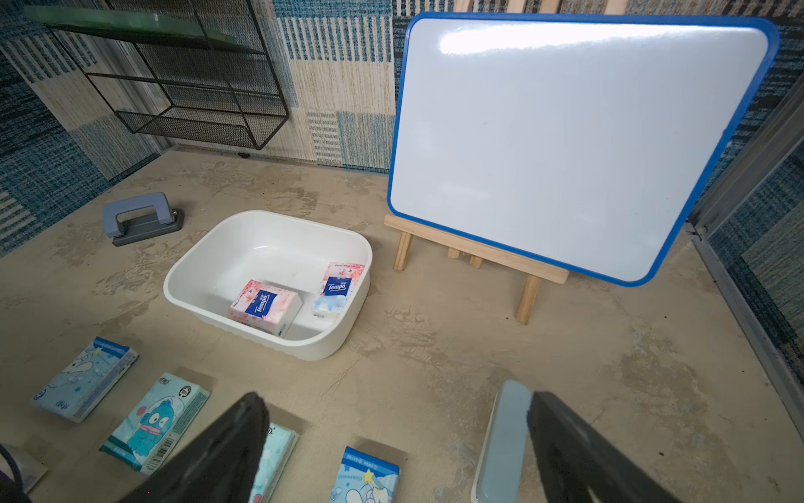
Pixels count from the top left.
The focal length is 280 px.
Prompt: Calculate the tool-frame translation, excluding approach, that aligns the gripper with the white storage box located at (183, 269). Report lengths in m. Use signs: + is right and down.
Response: [-0.286, 0.101]

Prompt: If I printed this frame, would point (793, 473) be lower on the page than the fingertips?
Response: yes

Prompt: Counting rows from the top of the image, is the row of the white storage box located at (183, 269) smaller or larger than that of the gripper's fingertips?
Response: smaller

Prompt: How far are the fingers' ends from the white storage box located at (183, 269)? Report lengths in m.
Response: 0.398

